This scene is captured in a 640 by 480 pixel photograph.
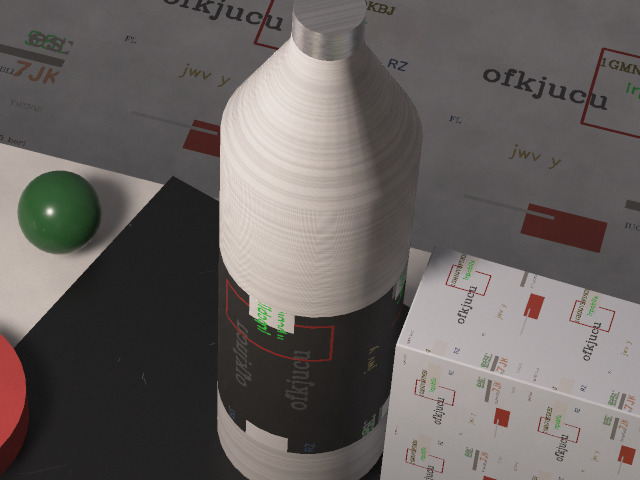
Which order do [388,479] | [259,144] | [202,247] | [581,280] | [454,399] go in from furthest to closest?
[581,280]
[202,247]
[388,479]
[454,399]
[259,144]

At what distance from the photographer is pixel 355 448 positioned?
114.5 centimetres

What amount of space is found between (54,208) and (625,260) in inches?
44.83

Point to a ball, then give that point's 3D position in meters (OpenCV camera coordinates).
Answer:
(59, 212), at (-0.137, -0.014, 1.221)

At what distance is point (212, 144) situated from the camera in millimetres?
2339

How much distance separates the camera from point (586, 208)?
2309 mm

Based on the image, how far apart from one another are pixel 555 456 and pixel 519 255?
3.999 feet

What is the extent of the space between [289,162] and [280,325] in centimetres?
10.6

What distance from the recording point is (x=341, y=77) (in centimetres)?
95.8

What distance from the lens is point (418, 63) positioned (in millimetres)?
2417

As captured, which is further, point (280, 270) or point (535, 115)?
point (535, 115)

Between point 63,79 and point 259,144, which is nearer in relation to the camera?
point 259,144

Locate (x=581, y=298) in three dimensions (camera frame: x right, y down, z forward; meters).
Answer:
(0.118, 0.026, 1.050)

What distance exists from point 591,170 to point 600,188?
0.024 m

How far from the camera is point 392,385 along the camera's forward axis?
1056 mm

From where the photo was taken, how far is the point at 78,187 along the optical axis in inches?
48.39

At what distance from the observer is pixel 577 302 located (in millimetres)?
1048

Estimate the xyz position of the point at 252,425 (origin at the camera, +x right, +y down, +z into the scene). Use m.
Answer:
(-0.033, 0.090, 1.130)
